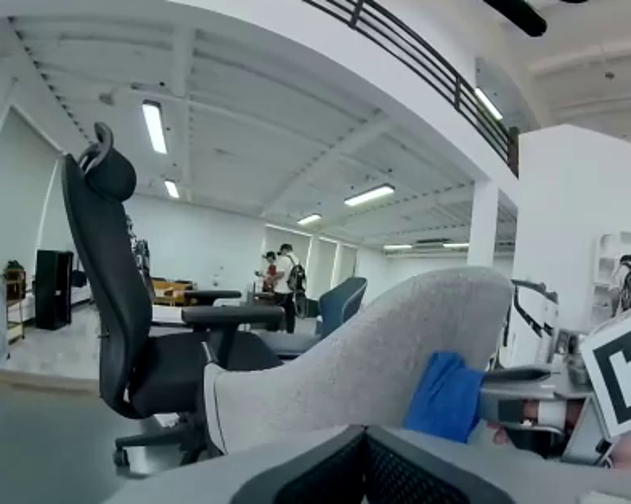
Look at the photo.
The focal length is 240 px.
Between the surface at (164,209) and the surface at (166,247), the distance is 0.9 m.
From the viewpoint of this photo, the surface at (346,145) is 2.9 m away.
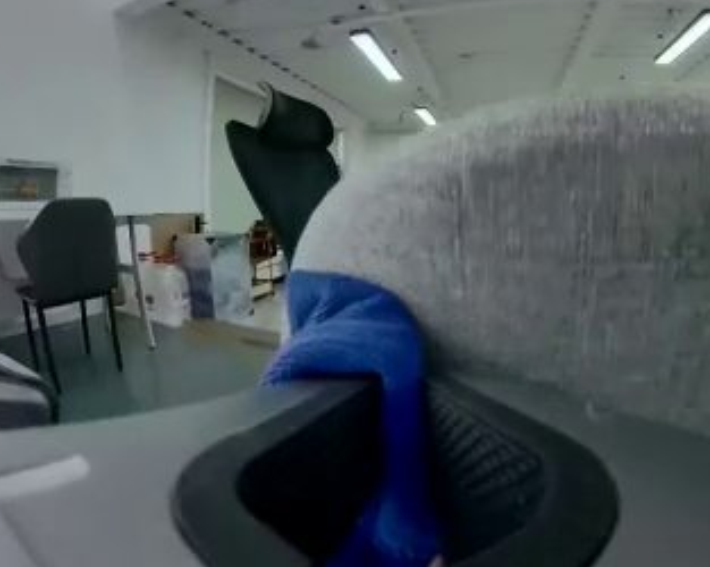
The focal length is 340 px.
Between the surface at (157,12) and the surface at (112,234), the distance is 2.5 m.
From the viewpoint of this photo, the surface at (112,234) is 1.4 m away.
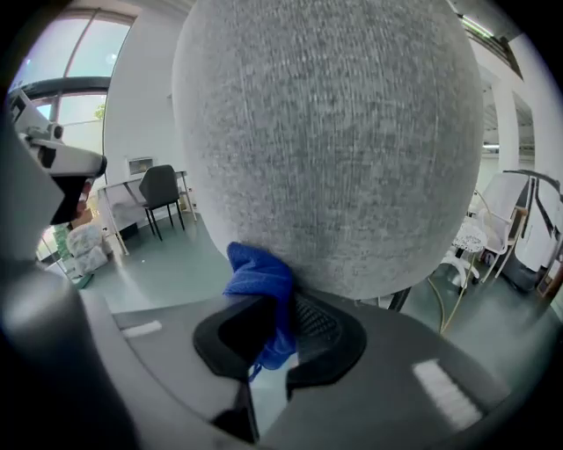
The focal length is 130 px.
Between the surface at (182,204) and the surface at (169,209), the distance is 1.0 m.
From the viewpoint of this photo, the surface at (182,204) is 2.4 m away.
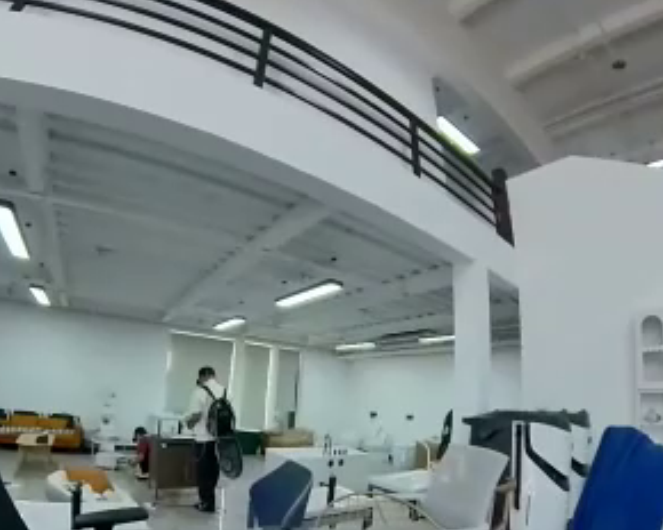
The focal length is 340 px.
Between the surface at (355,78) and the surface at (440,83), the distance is 2.0 m.
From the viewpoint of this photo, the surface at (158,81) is 1.6 m away.
